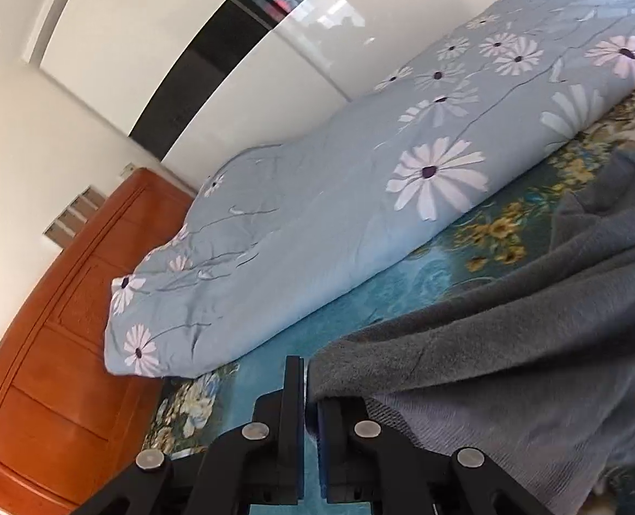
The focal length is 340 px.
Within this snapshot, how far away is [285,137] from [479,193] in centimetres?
144.3

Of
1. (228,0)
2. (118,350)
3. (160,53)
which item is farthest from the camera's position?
(160,53)

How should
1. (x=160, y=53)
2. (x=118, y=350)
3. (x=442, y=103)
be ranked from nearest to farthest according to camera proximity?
(x=442, y=103) < (x=118, y=350) < (x=160, y=53)

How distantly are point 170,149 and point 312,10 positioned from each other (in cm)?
115.6

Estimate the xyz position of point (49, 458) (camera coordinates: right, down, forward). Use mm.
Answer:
(-826, 609, 643)

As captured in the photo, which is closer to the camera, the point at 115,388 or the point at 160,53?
the point at 115,388

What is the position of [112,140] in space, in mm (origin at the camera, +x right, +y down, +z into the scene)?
(-1253, -752, 1710)

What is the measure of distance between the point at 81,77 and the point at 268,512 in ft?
7.69

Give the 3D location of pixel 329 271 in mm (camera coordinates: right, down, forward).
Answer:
(23, 27, 635)

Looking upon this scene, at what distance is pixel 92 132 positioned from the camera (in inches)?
63.33

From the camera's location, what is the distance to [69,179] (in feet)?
4.48

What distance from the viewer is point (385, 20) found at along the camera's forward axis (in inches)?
51.11

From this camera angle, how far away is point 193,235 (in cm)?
117.1

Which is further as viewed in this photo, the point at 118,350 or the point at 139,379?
the point at 139,379

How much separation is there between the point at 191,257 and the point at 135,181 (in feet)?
2.62

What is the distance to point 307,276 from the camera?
681 mm

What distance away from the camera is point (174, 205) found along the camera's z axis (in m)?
1.62

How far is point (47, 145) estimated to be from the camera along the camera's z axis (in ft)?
4.36

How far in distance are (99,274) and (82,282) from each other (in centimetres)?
8.2

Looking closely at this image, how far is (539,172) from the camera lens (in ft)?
1.41

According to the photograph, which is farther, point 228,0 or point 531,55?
point 228,0

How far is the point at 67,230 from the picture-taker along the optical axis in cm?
124.5

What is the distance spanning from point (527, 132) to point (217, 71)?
1583 mm
